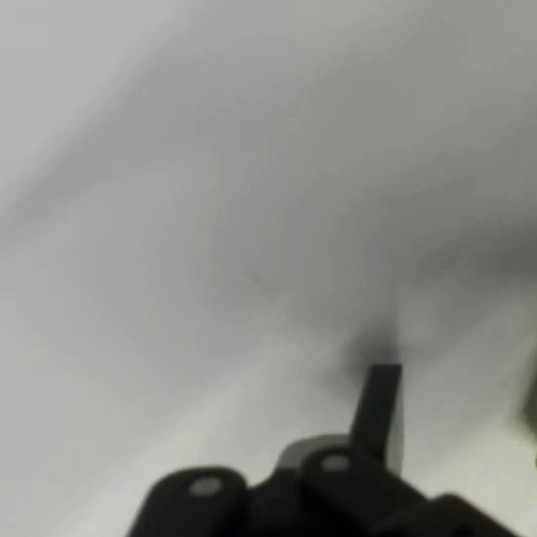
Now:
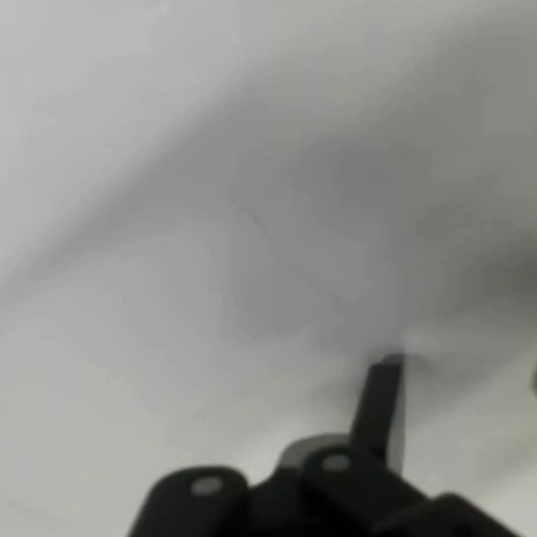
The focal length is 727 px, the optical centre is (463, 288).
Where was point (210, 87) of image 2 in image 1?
[198, 195]
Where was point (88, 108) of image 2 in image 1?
[86, 226]
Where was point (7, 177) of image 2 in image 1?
[18, 297]
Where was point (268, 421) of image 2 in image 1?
hidden
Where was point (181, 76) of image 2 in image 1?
[170, 188]
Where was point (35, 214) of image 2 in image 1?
[48, 327]
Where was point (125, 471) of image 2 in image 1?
out of view
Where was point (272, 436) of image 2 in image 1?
hidden
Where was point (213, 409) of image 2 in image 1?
hidden
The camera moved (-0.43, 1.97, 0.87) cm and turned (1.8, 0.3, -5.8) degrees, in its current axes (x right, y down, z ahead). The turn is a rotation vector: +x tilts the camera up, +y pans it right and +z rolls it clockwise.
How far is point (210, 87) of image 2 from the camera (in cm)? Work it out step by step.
Match in image 1: (198, 195)
Lens distortion: small
With the camera's turn undone = (198, 195) rotated by (-1.8, -0.3, 5.8) degrees = (204, 192)
Parallax in y = 192 - 87 = 105 px
Pixels from centre = 192 - 288 = -96 px
Depth = (focal length × move down - pixels from centre × move ahead) / parallax = (727 × 1.97 - (-96) × 0.87) / 105 = (1432.19 - (-83.52)) / 105 = 1515.71 / 105 = 14.4 cm
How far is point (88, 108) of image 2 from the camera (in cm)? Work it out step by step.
Match in image 1: (86, 226)
Lens distortion: small
With the camera's turn undone = (86, 226) rotated by (-1.8, -0.3, 5.8) degrees = (89, 211)
Parallax in y = 211 - 108 = 103 px
Pixels from centre = 211 - 288 = -77 px
Depth = (focal length × move down - pixels from centre × move ahead) / parallax = (727 × 1.97 - (-77) × 0.87) / 103 = (1432.19 - (-66.99)) / 103 = 1499.18 / 103 = 14.6 cm
